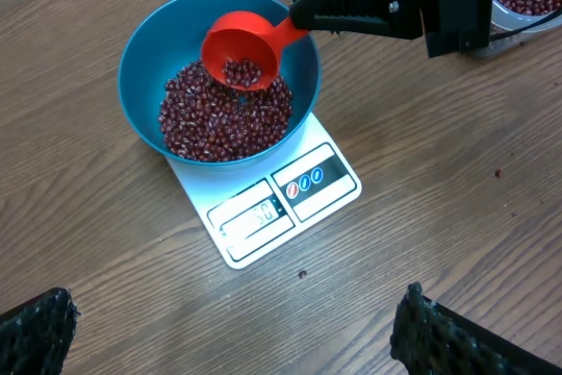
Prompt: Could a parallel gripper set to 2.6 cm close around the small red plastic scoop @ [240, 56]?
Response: no

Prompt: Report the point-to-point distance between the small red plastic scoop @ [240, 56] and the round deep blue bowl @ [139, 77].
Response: about 9.6 cm

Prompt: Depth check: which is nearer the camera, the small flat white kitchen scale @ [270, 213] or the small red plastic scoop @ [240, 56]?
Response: the small red plastic scoop

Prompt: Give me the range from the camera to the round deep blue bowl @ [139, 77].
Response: about 30.4 cm

